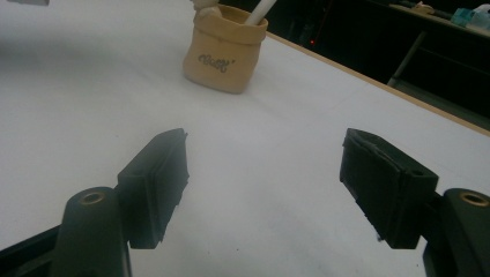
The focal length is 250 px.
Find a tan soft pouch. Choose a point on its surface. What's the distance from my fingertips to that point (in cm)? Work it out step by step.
Where the fingertips would meet: pixel (264, 152), depth ≈ 11.2 cm
Tan soft pouch: pixel (222, 58), depth ≈ 26.1 cm
Ahead = object depth − fingertip depth = 26.1 − 11.2 = 14.9 cm
Right of the fingertips ≈ -3.2 cm
Down from the fingertips ≈ -9.0 cm
Distance = √(ahead² + right² + down²) = √(14.9² + (-3.2)² + (-9.0)²) = 17.7 cm
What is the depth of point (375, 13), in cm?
103.4
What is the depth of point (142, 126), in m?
0.210
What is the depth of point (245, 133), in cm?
23.4
